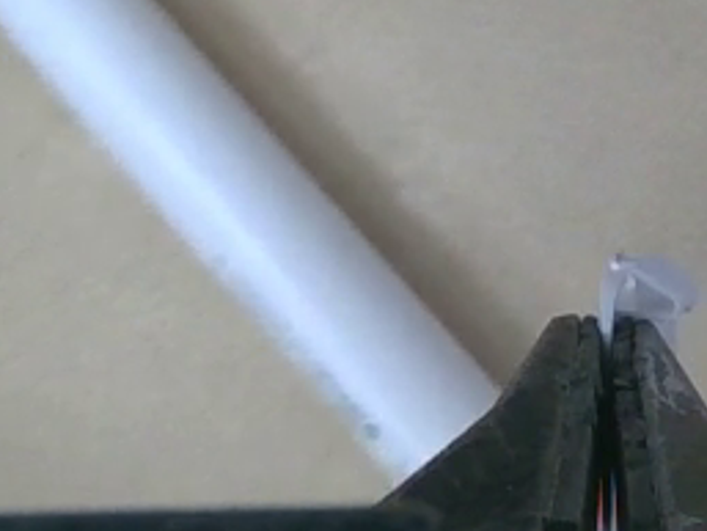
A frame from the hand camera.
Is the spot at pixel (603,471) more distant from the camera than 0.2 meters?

No.

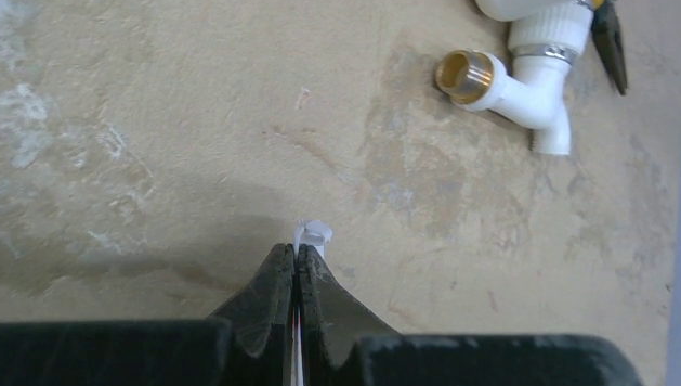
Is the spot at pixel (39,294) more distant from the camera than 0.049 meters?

Yes.

